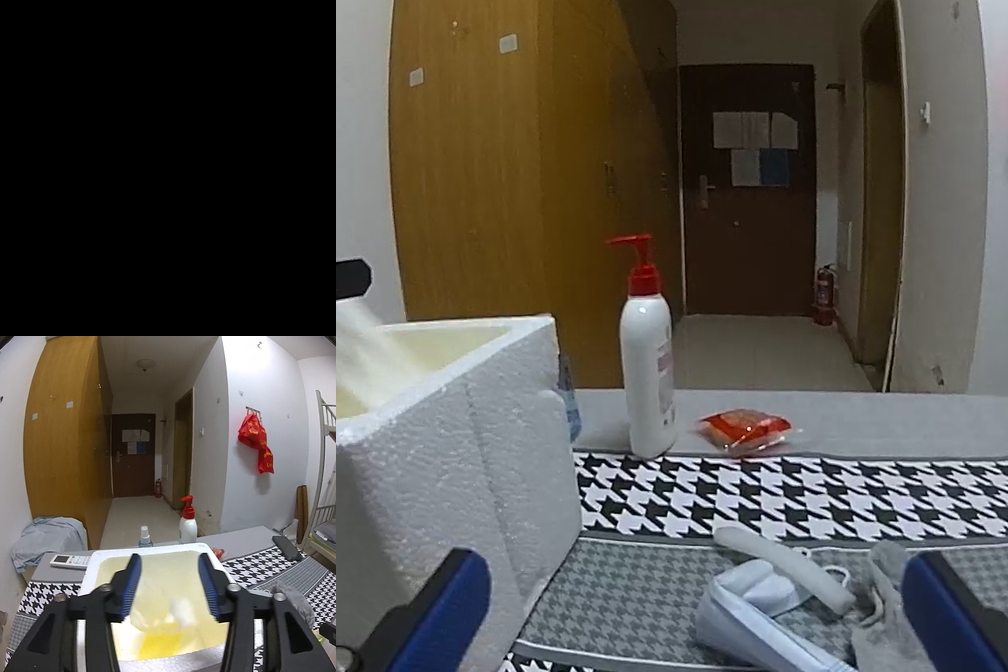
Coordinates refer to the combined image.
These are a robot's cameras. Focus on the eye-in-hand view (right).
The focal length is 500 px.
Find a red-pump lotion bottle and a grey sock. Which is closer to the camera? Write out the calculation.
Red-pump lotion bottle: at (650, 361), depth ≈ 42.5 cm
Grey sock: at (890, 670), depth ≈ 22.3 cm
Depths: 22.3 < 42.5
Closer to the camera: grey sock
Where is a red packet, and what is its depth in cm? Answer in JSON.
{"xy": [745, 430], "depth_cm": 45.9}
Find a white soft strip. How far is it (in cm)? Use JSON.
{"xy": [784, 564], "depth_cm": 29.7}
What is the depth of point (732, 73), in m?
3.182
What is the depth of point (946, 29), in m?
1.082
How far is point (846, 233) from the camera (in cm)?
321.8
